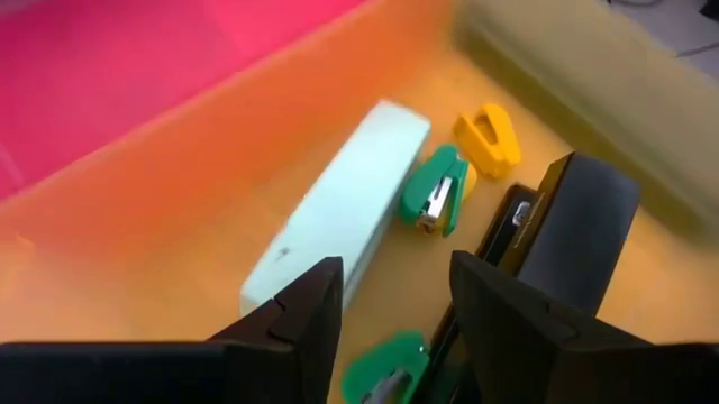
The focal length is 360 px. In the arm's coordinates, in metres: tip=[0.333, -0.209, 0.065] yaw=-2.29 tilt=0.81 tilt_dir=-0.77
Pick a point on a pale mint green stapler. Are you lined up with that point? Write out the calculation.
Pale mint green stapler: at (338, 213)
Spot straight below the gripper: (373, 307)
Gap right in the picture: about -0.018 m
Gap up in the picture: about 0.022 m
Picture right, in the arm's axes = (cos(yaw), sin(yaw)) = (cos(-2.29), sin(-2.29)) = (-0.659, -0.752)
Picture up, in the arm's axes = (-sin(yaw), cos(yaw)) = (0.752, -0.659)
Move = gap right * picture right + gap up * picture up = -0.018 * (-0.659, -0.752) + 0.022 * (0.752, -0.659) = (0.028, -0.001) m
Goal = tip + move = (0.333, -0.209) + (0.028, -0.001) = (0.361, -0.210) m
Length of the move = sqrt(0.028^2 + (-0.001)^2) = 0.028 m
Lined up (within 0.02 m)? 0.028 >= 0.02, so no
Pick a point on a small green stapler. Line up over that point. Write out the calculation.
Small green stapler: at (437, 195)
Spot straight below the gripper: (373, 307)
Gap right in the picture: about 0.026 m
Gap up in the picture: about 0.044 m
Picture right, in the arm's axes = (cos(yaw), sin(yaw)) = (cos(-2.29), sin(-2.29)) = (-0.659, -0.752)
Picture up, in the arm's axes = (-sin(yaw), cos(yaw)) = (0.752, -0.659)
Move = gap right * picture right + gap up * picture up = 0.026 * (-0.659, -0.752) + 0.044 * (0.752, -0.659) = (0.016, -0.049) m
Goal = tip + move = (0.333, -0.209) + (0.016, -0.049) = (0.349, -0.258) m
Length of the move = sqrt(0.016^2 + (-0.049)^2) = 0.052 m
Lined up before the move (within 0.02 m)? 0.052 >= 0.02, so no
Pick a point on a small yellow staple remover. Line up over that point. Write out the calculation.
Small yellow staple remover: at (489, 135)
Spot straight below the gripper: (373, 307)
Gap right in the picture: about 0.065 m
Gap up in the picture: about 0.093 m
Picture right, in the arm's axes = (cos(yaw), sin(yaw)) = (cos(-2.29), sin(-2.29)) = (-0.659, -0.752)
Picture up, in the arm's axes = (-sin(yaw), cos(yaw)) = (0.752, -0.659)
Move = gap right * picture right + gap up * picture up = 0.065 * (-0.659, -0.752) + 0.093 * (0.752, -0.659) = (0.027, -0.110) m
Goal = tip + move = (0.333, -0.209) + (0.027, -0.110) = (0.360, -0.319) m
Length of the move = sqrt(0.027^2 + (-0.110)^2) = 0.113 m
Lined up before the move (within 0.02 m)? 0.113 >= 0.02, so no
